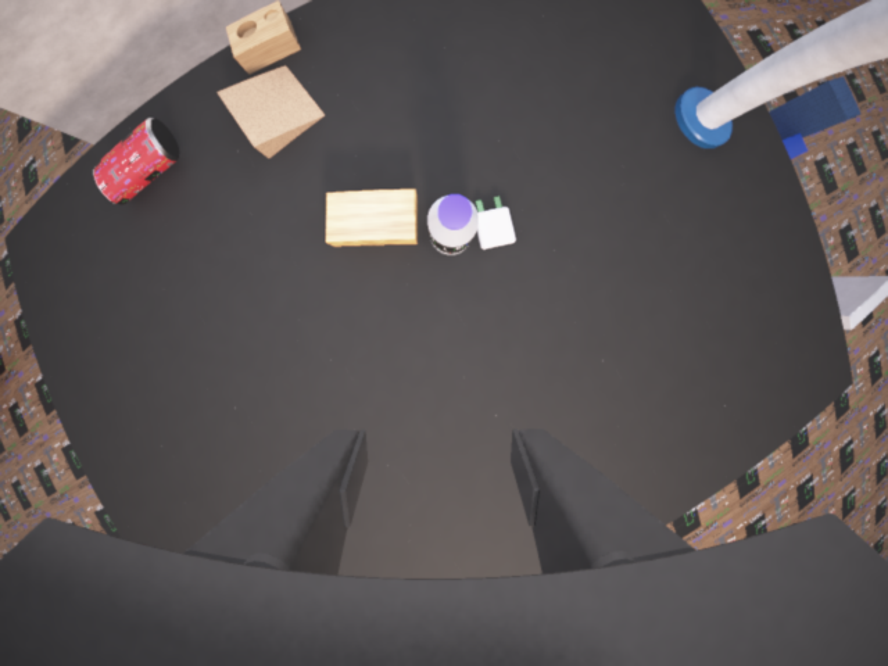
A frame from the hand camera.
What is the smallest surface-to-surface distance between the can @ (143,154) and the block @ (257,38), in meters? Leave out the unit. 0.134
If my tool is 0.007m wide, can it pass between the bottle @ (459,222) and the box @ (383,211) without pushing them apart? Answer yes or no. Yes.
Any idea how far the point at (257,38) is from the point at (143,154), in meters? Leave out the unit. 0.206
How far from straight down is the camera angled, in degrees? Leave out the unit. 5
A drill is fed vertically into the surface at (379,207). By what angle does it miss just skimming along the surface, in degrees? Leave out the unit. 90
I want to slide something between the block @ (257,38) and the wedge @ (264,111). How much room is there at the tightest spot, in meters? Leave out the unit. 0.015
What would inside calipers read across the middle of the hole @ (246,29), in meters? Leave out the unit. 0.029
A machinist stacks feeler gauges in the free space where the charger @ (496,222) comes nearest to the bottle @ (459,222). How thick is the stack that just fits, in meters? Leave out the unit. 0.006
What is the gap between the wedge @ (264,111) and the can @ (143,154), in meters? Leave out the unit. 0.095
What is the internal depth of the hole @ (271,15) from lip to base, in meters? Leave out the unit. 0.007
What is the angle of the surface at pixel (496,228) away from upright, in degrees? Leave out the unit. 90
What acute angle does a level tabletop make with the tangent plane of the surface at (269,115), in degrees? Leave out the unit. 29
